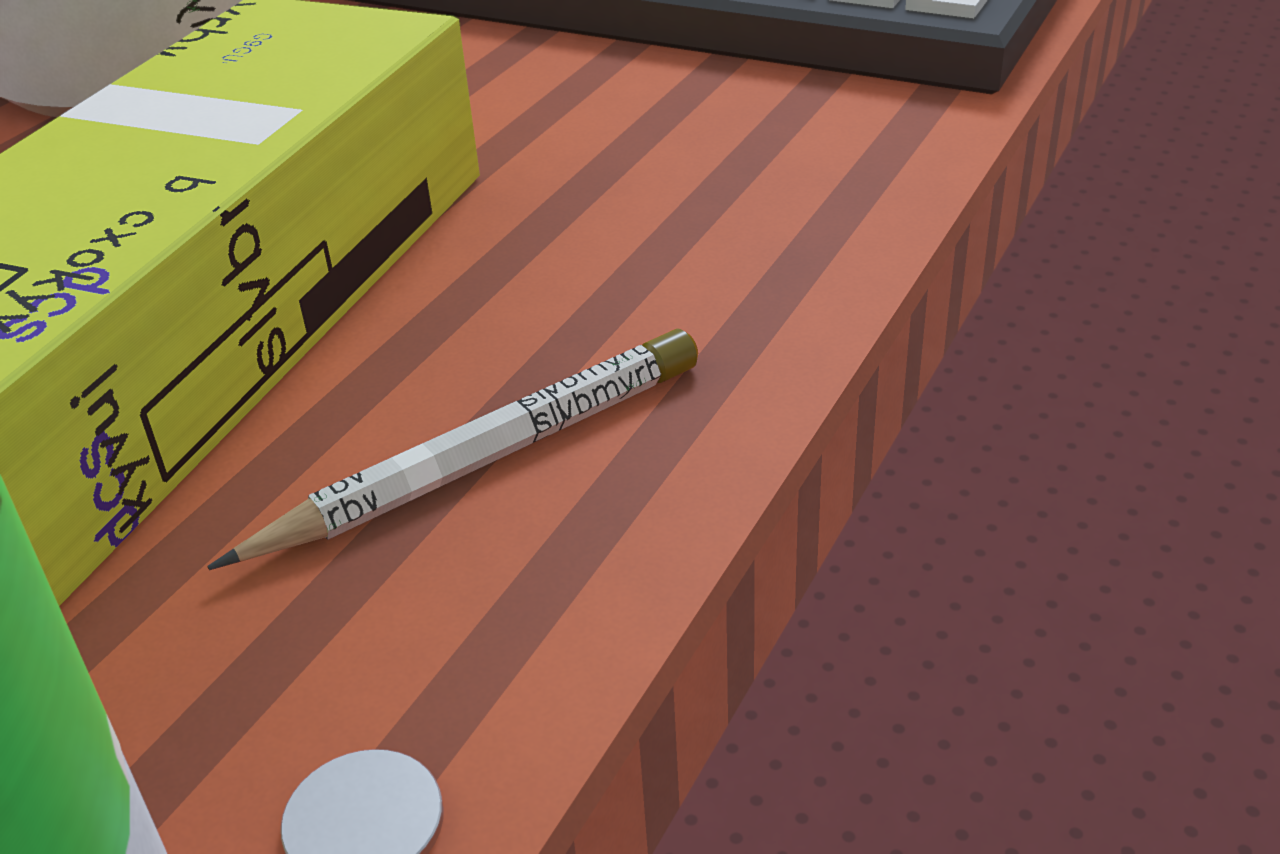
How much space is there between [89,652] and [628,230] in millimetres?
130

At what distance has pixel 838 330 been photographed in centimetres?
23.7

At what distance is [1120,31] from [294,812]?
320mm

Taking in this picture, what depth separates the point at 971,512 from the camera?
1508 mm

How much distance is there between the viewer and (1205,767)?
1.225m

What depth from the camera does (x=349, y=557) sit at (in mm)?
197

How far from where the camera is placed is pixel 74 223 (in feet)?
0.677

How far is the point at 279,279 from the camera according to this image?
226 millimetres

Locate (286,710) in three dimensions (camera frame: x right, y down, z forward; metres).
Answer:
(-0.046, 0.036, 0.175)

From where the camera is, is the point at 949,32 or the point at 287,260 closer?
the point at 287,260

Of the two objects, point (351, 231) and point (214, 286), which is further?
point (351, 231)

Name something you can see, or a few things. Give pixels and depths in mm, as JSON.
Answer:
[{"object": "pencil", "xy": [471, 446], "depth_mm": 207}]

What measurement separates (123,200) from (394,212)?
57mm

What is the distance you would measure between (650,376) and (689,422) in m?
0.010

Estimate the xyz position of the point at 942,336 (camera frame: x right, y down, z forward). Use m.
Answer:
(0.060, -0.018, 0.271)

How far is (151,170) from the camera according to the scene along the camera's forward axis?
21.9 cm

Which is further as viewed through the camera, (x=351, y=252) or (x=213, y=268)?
(x=351, y=252)

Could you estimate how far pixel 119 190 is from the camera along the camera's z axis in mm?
214
